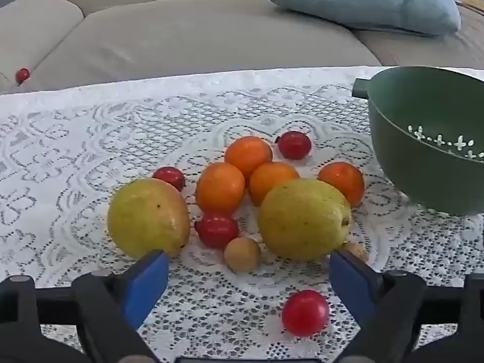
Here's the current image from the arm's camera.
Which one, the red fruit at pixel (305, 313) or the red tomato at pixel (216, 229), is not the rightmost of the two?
the red tomato
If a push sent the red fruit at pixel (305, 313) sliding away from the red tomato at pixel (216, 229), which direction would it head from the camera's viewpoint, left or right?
right
